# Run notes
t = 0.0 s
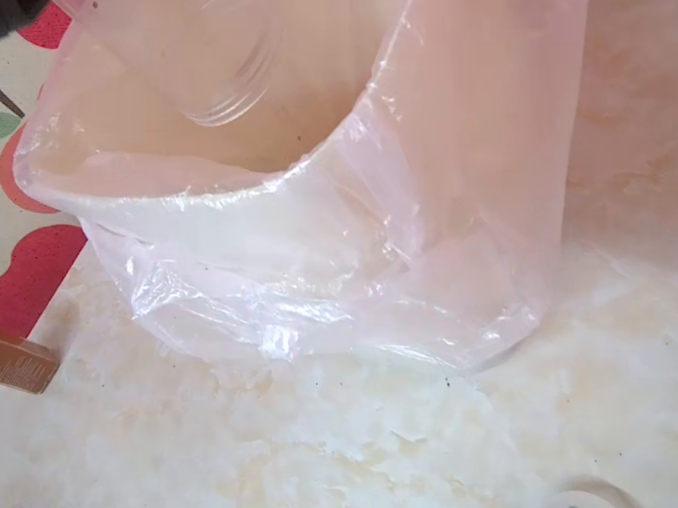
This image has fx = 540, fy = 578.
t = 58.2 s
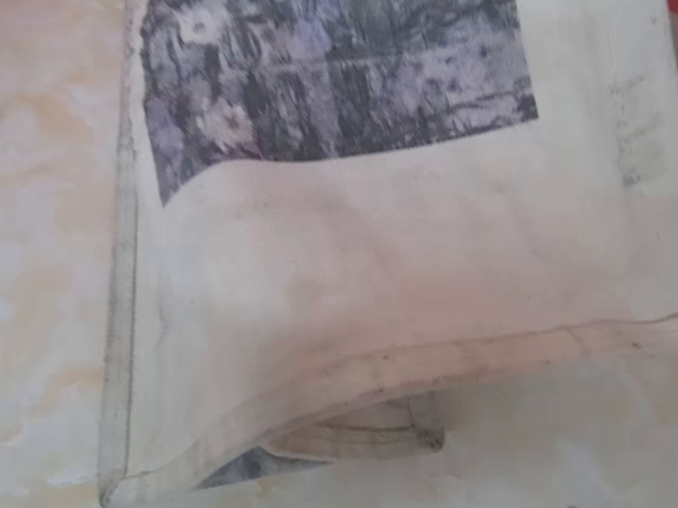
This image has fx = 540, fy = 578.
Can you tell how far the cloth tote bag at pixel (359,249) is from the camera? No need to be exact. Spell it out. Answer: one hundred ninety-two millimetres
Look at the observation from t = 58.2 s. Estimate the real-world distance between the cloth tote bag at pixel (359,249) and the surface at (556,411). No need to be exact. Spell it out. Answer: one hundred thirty-three millimetres
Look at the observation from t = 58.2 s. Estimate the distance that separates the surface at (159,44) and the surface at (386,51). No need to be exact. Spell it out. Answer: one hundred three millimetres
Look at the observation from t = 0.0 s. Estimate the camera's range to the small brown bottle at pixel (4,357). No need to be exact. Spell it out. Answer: five hundred fifty-six millimetres
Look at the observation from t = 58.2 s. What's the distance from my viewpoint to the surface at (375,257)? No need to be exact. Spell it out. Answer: one hundred ninety millimetres
